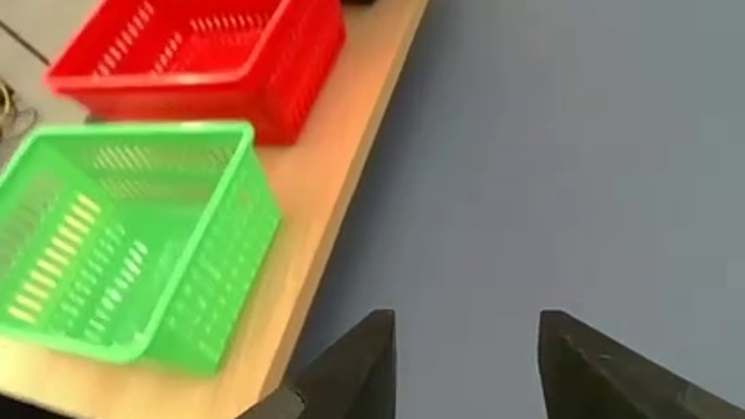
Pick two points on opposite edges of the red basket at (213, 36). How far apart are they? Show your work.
Real size ≈ 16.1 cm
Edge pixels: (47, 74), (344, 29)
Apparent size = sqrt((344 - 47)^2 + (74 - 29)^2) = 300 px
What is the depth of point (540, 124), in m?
0.340
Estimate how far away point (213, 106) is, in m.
0.286
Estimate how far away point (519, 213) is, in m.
0.312
